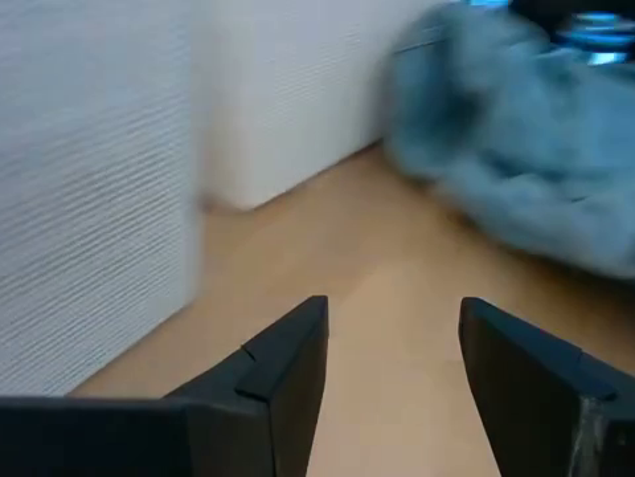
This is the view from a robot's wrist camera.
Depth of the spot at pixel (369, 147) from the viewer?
494 millimeters.
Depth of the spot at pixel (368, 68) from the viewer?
401 millimeters.
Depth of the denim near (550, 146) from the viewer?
318 millimeters.
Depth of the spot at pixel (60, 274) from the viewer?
189 millimeters.
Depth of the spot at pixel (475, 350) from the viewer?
89 millimeters.
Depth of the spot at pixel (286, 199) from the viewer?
396 millimeters.
